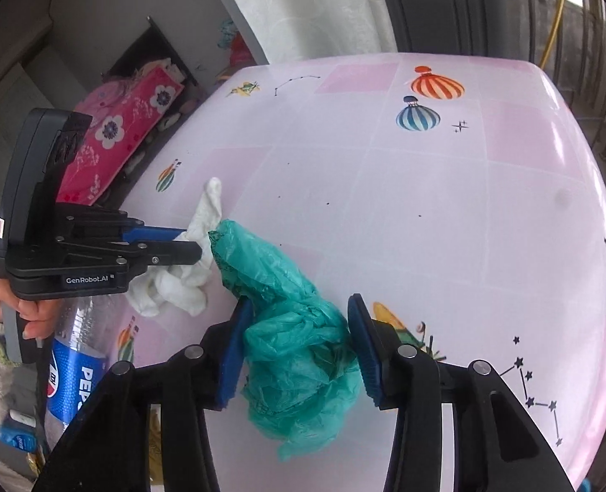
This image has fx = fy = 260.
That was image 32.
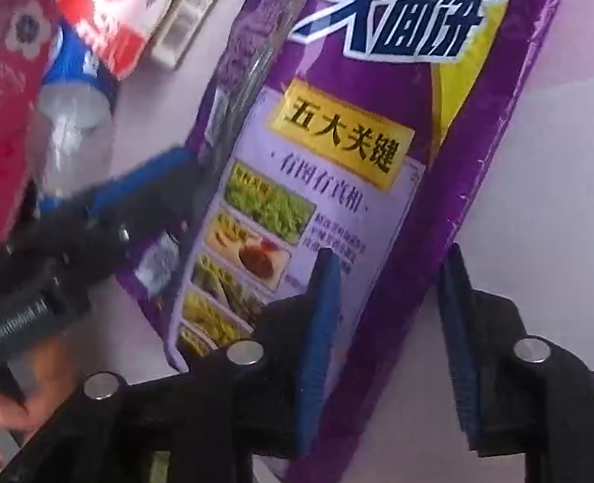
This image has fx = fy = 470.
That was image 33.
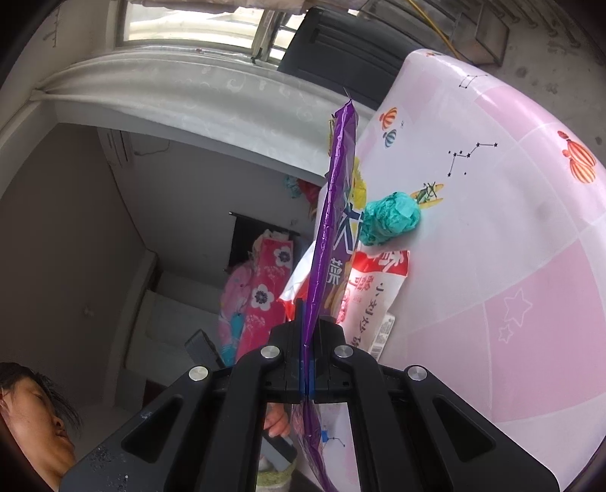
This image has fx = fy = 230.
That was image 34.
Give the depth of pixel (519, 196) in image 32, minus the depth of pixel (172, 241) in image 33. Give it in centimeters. -6.5 centimetres
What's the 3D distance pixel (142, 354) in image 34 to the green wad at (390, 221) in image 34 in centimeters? about 441.5 centimetres
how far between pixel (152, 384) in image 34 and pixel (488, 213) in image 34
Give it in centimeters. about 450.1 centimetres
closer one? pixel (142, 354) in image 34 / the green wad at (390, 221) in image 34 the green wad at (390, 221) in image 34
